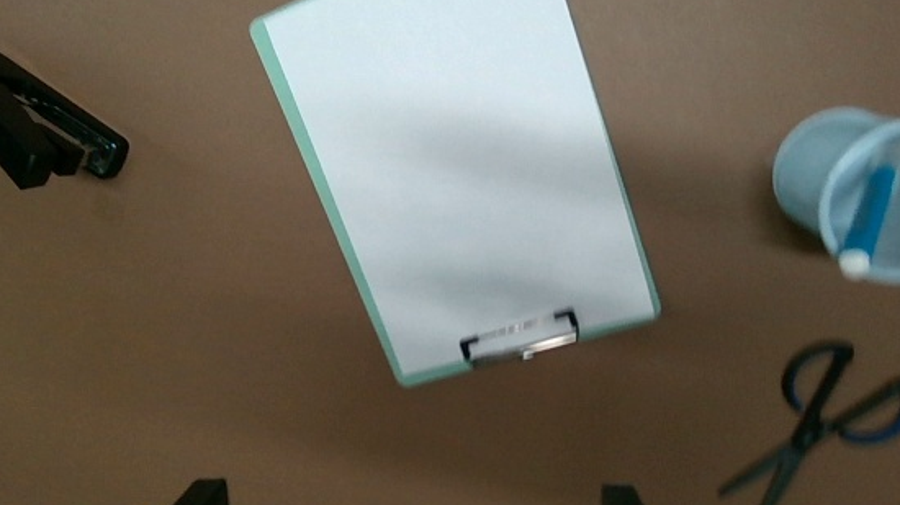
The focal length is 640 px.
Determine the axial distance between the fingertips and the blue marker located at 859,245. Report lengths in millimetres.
184 millimetres

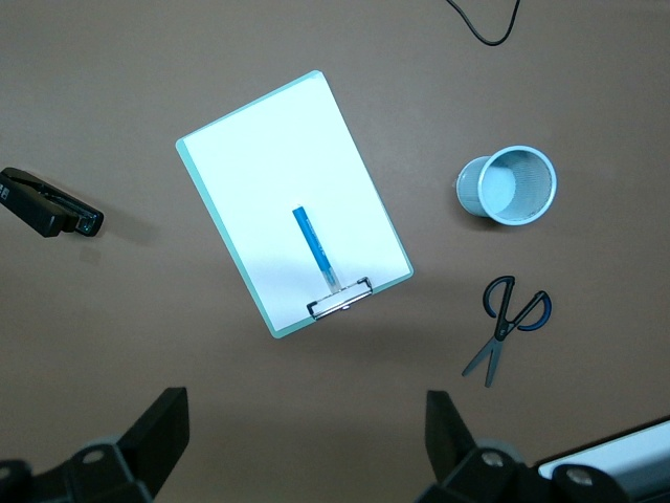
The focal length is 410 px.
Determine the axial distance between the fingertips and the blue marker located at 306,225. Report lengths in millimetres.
399 millimetres

